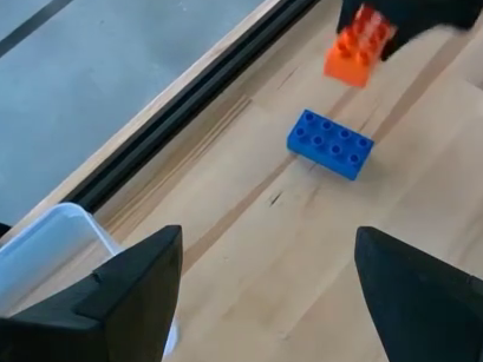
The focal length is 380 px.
- Tell me whether the jaws would still fall short of the blue block once pushed 20 in along their axis. True or false?
- false
- How far to the side of the end effector does the blue block lie? Reply in plain English.
- The lateral offset of the blue block from the gripper fingertips is 2.2 in right.
